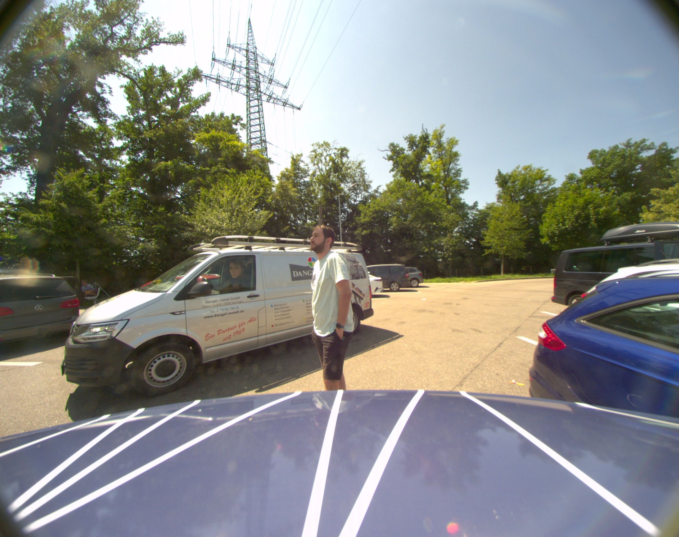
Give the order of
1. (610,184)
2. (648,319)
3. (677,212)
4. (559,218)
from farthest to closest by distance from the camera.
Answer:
1. (610,184)
2. (559,218)
3. (677,212)
4. (648,319)

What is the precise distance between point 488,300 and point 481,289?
5201 millimetres

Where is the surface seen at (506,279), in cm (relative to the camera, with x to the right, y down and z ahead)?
(1547, 80, 2230)

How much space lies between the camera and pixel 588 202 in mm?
23982

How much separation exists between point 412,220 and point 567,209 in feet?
50.5

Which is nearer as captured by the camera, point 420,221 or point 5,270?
point 5,270

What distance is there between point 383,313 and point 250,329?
19.1ft

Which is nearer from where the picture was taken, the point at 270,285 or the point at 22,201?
the point at 270,285

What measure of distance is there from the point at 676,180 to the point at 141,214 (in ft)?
139

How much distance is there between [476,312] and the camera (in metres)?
8.29

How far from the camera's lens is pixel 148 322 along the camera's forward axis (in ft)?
9.54

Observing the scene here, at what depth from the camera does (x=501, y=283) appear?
1984 centimetres

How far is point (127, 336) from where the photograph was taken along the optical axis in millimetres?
2766

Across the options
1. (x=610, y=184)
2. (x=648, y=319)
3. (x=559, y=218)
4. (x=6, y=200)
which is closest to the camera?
(x=648, y=319)

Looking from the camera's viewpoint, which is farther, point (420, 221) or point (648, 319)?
point (420, 221)

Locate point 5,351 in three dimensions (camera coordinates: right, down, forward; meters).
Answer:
(-7.62, 1.82, 5.42)

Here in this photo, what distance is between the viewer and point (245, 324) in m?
3.65

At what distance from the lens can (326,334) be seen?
1977 millimetres

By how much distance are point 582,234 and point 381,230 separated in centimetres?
2005

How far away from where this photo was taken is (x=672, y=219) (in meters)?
13.9

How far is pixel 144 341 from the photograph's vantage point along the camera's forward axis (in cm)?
283

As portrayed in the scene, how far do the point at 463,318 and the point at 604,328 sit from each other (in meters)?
6.34

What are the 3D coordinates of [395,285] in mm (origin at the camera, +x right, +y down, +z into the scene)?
(3319, 899, 14546)
